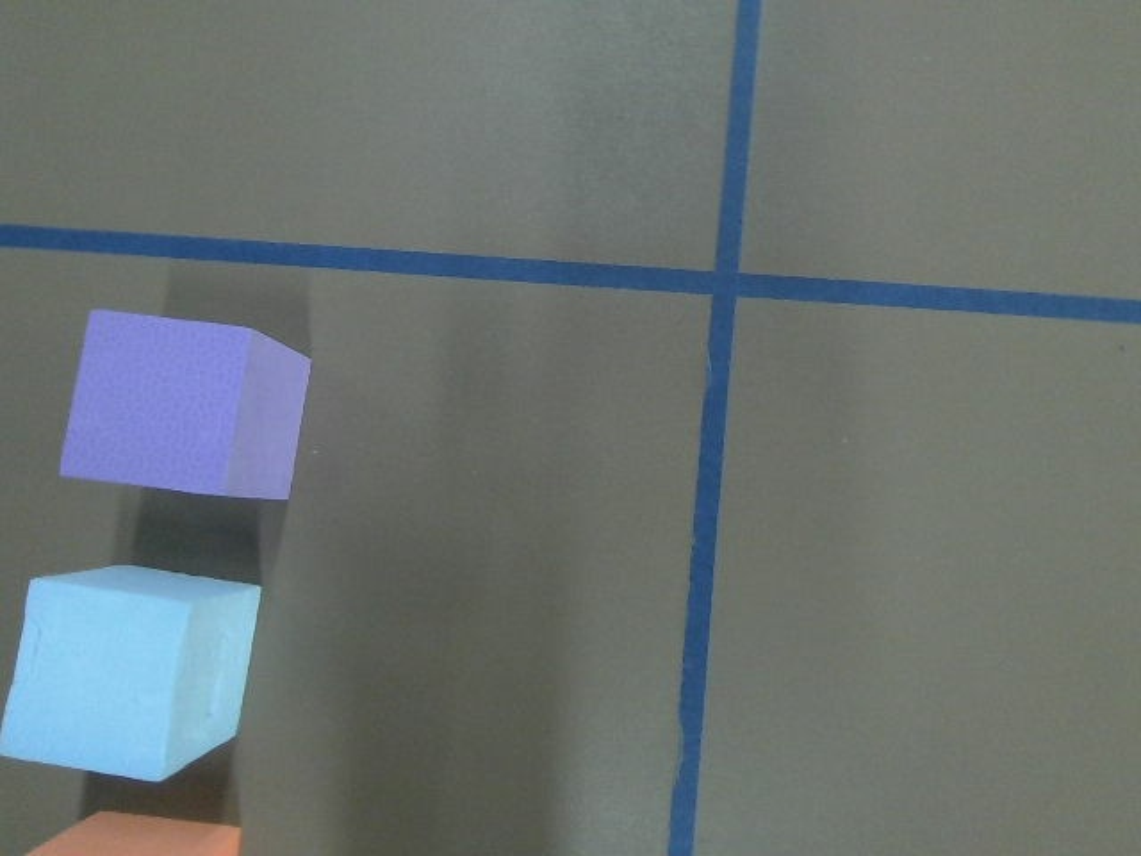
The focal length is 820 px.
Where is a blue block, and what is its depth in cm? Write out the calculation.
Pixel: (132, 664)
Endpoints: (21, 652), (242, 690)
Size in pixels = sqrt((242 - 21)**2 + (690 - 652)**2) = 224 px
Actual size ~ 8.1 cm
Distance from the camera = focal length * actual size / size in pixels = 820 * 8.1 / 224 = 29.7 cm
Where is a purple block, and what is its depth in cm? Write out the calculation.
Pixel: (184, 405)
Endpoints: (176, 488), (197, 322)
Size in pixels = sqrt((197 - 176)**2 + (488 - 322)**2) = 167 px
Actual size ~ 5.9 cm
Distance from the camera = focal length * actual size / size in pixels = 820 * 5.9 / 167 = 29.0 cm
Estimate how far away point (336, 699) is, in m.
0.338
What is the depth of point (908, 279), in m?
0.345
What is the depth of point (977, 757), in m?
0.326
